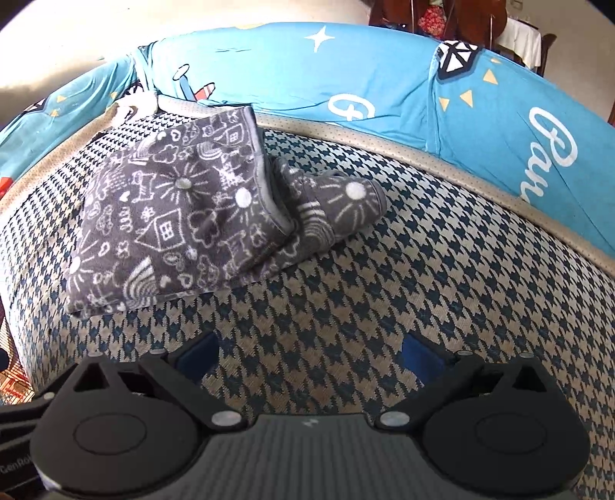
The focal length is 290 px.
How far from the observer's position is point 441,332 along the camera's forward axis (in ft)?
0.706

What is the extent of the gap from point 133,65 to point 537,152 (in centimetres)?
82.4

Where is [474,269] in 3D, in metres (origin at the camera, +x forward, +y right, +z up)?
(0.244, 0.159, 0.000)

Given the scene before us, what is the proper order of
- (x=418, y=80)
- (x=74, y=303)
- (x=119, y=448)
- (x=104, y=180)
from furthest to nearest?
(x=418, y=80), (x=104, y=180), (x=74, y=303), (x=119, y=448)

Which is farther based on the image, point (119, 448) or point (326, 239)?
point (326, 239)

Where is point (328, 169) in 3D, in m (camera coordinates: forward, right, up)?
(0.336, 0.024, 0.122)

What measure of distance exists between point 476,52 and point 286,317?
39.9 cm

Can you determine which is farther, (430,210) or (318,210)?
(430,210)

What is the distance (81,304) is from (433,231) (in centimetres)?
34.5

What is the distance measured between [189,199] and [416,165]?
275 millimetres

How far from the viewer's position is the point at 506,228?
0.272 m

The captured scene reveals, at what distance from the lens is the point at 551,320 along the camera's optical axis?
0.205 metres

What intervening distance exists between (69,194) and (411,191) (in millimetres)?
528

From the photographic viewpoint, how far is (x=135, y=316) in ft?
0.773

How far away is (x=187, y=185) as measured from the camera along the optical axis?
250 mm

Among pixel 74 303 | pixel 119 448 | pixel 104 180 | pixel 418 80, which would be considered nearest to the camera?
pixel 119 448

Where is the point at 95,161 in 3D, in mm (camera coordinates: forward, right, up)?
(404, -403, 203)

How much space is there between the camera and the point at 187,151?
263 mm

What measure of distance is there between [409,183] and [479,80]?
0.571 feet

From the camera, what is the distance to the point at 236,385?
20.1cm

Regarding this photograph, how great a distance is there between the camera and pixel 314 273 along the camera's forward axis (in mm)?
255

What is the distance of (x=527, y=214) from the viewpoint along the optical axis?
0.925 ft

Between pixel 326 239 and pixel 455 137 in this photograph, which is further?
pixel 455 137
